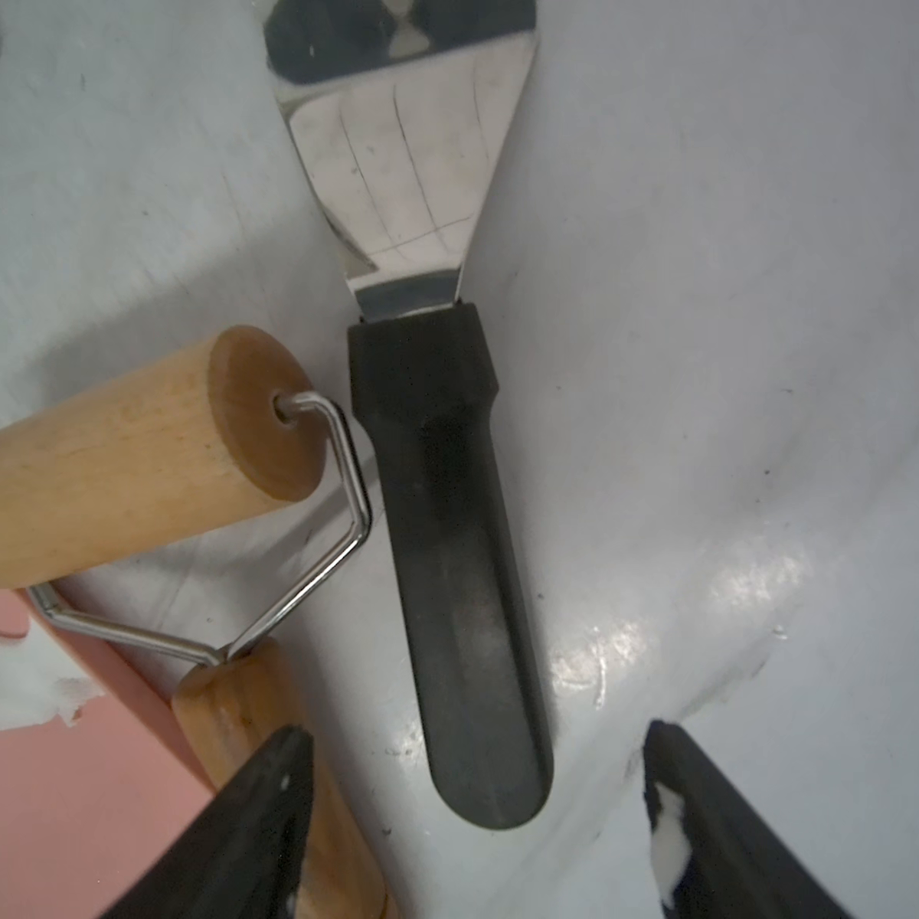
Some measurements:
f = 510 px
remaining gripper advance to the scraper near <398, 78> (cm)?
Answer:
Around 7.2 centimeters to go.
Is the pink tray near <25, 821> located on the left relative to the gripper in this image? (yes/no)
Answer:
Yes
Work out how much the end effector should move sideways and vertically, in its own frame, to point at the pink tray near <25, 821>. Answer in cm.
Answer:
Move 18.1 centimeters to the left and 12.3 centimeters down.
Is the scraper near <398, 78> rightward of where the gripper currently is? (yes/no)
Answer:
No
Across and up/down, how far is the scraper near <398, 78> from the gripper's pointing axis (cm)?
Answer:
The sideways and vertical offset from the gripper's axis to the scraper near <398, 78> is 1.9 centimeters to the left and 10.7 centimeters up.
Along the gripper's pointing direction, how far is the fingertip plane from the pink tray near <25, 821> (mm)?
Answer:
Roughly 58 millimeters ahead of the tips.
